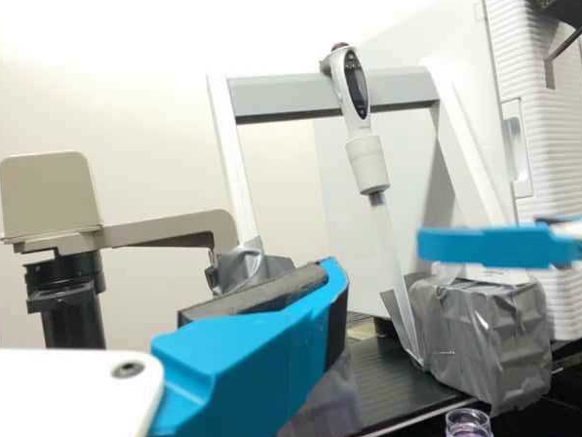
(1) Which is closest to the camera between the spot at [317, 407] and the spot at [327, 2]?
(A) the spot at [317, 407]
(B) the spot at [327, 2]
Solution: A
(2) how far is it the spot at [485, 196] to the spot at [27, 250]
(A) 157.4 cm
(B) 83.7 cm
(C) 44.6 cm
Solution: C
(3) camera to the spot at [184, 202] distance pls
(A) 231.1 cm
(B) 27.8 cm
(C) 114.0 cm
(D) 56.3 cm
Solution: C
(4) Work out how far the spot at [230, 56] is from the camera's viewpoint.
(A) 26.8 cm
(B) 118.1 cm
(C) 56.3 cm
(D) 12.8 cm
Solution: B
